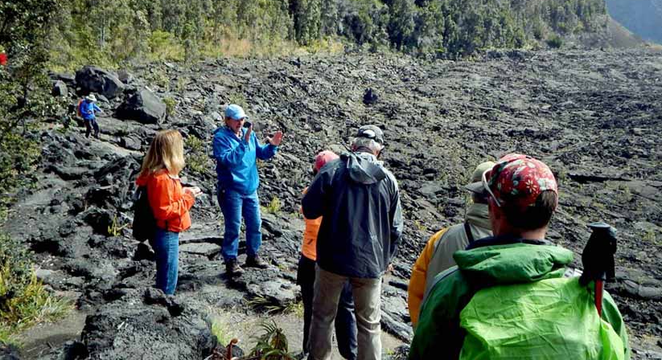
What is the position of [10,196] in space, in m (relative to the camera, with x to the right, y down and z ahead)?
(-4.25, 0.21, 6.43)

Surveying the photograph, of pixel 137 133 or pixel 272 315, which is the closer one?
pixel 272 315

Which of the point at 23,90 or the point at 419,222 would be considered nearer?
the point at 23,90

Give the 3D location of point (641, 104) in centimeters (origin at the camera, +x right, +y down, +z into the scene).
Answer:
(1630, -399, 2399)

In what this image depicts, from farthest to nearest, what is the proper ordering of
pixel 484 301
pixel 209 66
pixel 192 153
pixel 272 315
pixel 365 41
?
pixel 365 41
pixel 209 66
pixel 192 153
pixel 272 315
pixel 484 301

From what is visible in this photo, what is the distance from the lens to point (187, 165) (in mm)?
9457

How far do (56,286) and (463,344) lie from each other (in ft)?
15.8

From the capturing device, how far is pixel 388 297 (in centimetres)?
603

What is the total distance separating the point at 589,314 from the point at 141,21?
68.4ft

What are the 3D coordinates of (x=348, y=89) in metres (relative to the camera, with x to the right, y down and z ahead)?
(0.89, -4.47, 23.09)

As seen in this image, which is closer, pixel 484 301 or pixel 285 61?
pixel 484 301

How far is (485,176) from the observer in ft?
5.11

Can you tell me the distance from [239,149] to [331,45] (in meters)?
31.5

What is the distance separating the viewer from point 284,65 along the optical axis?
23.7 meters

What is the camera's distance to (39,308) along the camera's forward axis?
4118 millimetres

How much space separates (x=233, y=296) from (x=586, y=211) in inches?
441

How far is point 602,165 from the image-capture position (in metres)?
16.2

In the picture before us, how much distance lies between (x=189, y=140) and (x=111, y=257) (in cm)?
566

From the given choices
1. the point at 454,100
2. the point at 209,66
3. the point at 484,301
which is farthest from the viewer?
the point at 454,100

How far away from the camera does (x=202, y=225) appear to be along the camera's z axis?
7001 mm

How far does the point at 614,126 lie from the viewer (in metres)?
20.9

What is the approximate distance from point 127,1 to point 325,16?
65.5 feet

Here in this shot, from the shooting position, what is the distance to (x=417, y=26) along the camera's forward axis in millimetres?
43513
